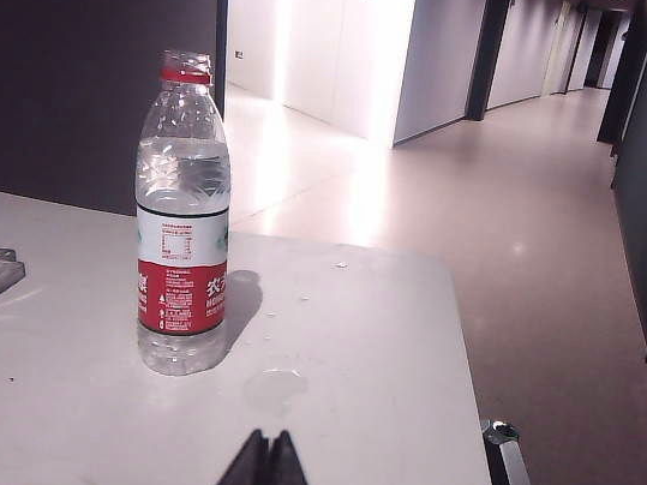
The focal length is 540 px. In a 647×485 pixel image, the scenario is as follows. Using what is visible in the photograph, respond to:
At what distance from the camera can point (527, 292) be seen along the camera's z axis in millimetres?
2526

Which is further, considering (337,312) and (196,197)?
(337,312)

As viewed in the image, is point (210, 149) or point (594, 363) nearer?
point (210, 149)

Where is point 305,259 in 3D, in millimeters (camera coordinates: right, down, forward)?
(-21, 20, 639)

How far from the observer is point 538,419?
1.666 meters

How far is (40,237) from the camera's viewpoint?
0.620m

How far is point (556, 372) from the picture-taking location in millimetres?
1913

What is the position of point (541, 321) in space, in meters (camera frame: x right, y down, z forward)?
(0.906, 0.326, 2.267)

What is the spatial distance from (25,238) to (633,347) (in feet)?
7.194

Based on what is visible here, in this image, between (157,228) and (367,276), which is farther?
(367,276)

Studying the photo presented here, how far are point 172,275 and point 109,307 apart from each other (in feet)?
0.493

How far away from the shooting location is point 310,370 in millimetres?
430

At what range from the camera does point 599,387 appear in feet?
6.083

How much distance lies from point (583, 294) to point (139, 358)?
253.0 cm

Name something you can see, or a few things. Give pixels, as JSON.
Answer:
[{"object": "wet ring", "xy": [276, 384]}, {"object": "mineral water bottle", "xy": [180, 225]}]

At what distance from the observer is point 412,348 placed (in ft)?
1.564

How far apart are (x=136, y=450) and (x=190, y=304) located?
9.9 cm

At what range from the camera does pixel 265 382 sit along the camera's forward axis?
41.1 cm
